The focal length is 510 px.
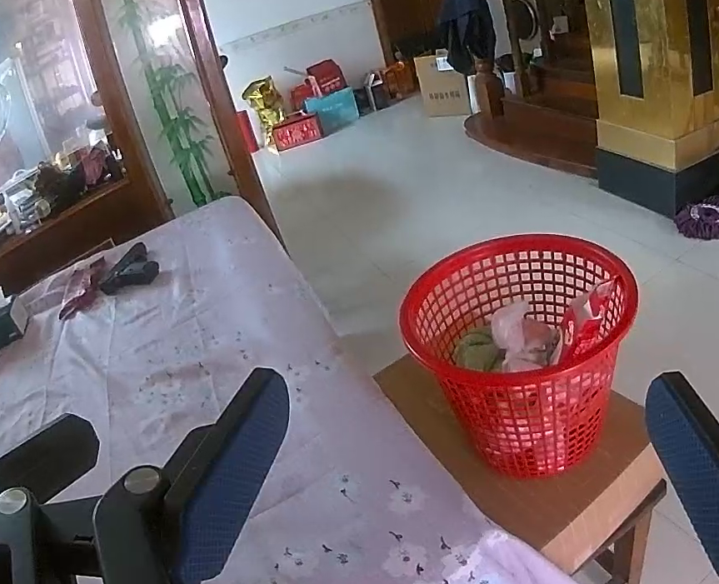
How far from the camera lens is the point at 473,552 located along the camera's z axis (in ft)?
0.953

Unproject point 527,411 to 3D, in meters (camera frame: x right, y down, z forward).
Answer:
(0.134, 0.100, 0.396)

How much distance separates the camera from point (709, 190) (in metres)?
1.749

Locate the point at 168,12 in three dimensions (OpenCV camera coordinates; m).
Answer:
(-0.523, -0.678, 1.104)

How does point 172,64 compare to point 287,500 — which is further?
point 172,64

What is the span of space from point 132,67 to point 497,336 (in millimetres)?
1135

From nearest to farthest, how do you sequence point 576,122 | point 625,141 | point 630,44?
point 630,44
point 625,141
point 576,122

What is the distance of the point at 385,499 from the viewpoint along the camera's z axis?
343mm

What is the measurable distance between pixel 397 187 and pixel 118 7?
78.65 inches

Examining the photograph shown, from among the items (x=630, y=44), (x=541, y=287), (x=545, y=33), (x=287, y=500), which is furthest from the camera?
(x=545, y=33)

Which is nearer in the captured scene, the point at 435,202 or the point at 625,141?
the point at 625,141

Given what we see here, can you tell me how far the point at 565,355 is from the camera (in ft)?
1.354

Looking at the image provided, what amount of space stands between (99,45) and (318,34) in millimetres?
3870

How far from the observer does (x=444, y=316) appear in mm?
504

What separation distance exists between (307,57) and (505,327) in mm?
4586

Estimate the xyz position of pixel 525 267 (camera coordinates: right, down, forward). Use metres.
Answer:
(0.175, -0.025, 0.523)

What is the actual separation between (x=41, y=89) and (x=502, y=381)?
4.660 ft

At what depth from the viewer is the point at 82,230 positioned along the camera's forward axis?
1.095m

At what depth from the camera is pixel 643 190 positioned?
6.193 ft

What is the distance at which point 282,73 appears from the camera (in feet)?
14.475

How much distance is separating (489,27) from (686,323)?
2.235 meters

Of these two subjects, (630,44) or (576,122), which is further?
(576,122)

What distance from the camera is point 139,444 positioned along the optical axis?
48.6cm
